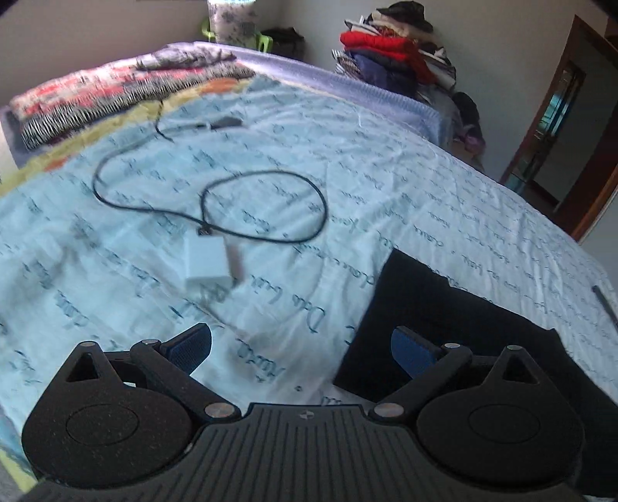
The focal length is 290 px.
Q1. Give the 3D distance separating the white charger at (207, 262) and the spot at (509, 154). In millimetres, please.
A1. 2786mm

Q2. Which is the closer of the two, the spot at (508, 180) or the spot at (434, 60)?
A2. the spot at (434, 60)

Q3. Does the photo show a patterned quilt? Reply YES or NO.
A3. YES

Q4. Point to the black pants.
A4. (444, 309)

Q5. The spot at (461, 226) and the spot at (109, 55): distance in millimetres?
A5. roughly 2104mm

